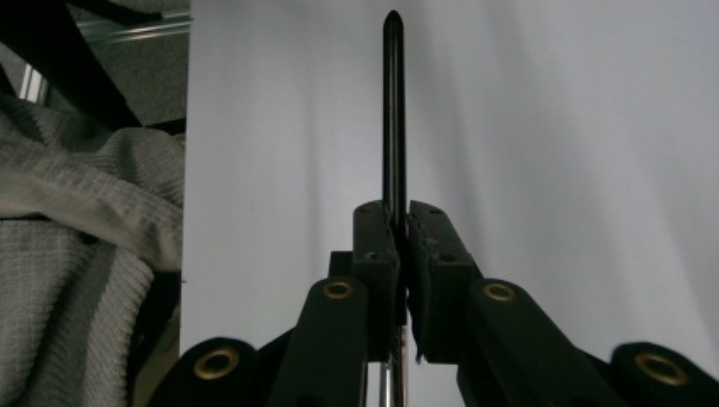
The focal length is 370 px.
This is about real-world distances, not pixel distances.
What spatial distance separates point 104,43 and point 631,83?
1.475 metres

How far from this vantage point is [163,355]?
1.039 ft

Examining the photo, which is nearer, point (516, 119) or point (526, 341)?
point (526, 341)

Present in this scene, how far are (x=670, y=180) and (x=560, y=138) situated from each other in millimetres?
65

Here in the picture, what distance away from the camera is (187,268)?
0.224 meters

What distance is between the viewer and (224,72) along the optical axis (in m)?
0.270

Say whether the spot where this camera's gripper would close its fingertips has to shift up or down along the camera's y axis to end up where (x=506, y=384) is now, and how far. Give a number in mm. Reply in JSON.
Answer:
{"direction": "down", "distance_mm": 20}

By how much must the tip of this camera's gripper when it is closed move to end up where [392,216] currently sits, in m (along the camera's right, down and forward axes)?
(0.000, -0.003, -0.014)

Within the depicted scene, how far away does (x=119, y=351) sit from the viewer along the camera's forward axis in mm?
271

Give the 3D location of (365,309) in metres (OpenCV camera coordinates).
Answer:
(0.001, 0.019, 0.065)

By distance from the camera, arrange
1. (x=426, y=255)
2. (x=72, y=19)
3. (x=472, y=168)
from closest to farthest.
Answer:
(x=426, y=255)
(x=472, y=168)
(x=72, y=19)

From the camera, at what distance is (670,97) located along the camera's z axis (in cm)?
23.1

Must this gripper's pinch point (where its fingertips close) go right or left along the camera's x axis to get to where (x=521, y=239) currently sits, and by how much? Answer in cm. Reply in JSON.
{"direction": "right", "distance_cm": 8.4}

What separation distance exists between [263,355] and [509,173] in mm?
201

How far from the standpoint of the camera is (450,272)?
2.86 inches

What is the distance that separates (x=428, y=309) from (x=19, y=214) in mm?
327

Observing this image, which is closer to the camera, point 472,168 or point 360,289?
point 360,289

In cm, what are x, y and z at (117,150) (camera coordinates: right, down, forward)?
(-22.7, -5.0, 34.5)

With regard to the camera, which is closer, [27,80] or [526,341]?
[526,341]

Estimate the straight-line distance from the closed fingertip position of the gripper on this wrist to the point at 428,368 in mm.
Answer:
118

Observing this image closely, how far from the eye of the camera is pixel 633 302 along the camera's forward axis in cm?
19.5

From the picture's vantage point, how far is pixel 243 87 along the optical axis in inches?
10.37

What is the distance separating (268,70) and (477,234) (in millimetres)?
184

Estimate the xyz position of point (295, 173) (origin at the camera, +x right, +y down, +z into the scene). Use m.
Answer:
(-0.041, -0.019, 0.238)

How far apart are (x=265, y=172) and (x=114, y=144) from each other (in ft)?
0.672

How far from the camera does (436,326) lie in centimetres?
7.4

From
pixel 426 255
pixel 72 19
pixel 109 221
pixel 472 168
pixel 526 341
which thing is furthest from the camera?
pixel 72 19
